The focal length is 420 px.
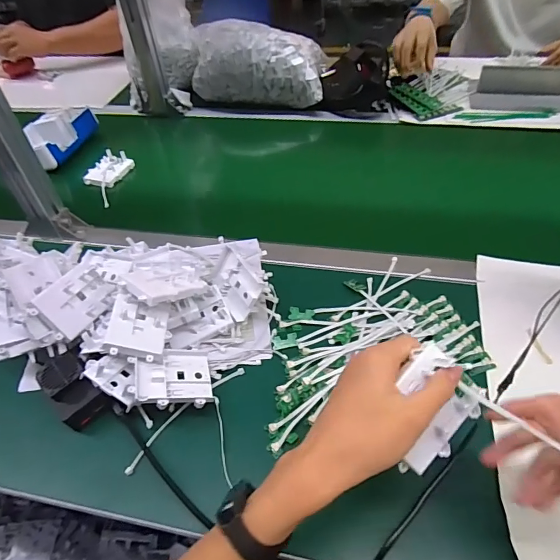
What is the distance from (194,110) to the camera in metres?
0.946

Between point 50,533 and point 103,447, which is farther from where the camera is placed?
point 50,533

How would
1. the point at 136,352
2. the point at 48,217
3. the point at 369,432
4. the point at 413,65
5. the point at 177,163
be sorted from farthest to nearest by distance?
the point at 177,163 > the point at 413,65 > the point at 48,217 > the point at 136,352 > the point at 369,432

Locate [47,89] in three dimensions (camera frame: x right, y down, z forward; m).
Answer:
(-0.641, -0.524, 1.156)

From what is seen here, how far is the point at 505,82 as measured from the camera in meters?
0.866

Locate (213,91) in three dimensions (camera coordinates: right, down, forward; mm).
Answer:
(-144, -409, 908)

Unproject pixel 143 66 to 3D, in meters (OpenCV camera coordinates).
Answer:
(-0.280, -0.438, 0.862)

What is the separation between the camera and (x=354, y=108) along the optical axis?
88.8 cm

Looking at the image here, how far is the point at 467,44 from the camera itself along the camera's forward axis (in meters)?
1.226

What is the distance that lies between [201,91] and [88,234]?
1.467 ft

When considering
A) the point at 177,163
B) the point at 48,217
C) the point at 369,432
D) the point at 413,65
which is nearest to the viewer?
the point at 369,432

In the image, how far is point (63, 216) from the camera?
0.650 m

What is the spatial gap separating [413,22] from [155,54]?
51.8cm

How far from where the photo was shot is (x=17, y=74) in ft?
3.661

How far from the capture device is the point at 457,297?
21.02 inches

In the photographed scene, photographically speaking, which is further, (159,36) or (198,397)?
(159,36)

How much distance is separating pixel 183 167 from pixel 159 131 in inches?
4.46

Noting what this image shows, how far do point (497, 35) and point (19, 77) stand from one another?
1283 mm

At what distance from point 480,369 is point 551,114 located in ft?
2.105

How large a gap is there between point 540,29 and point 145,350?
128.5 cm

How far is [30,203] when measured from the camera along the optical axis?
60.7 centimetres

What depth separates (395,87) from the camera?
88.1cm

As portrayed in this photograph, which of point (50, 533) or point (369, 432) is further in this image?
point (50, 533)
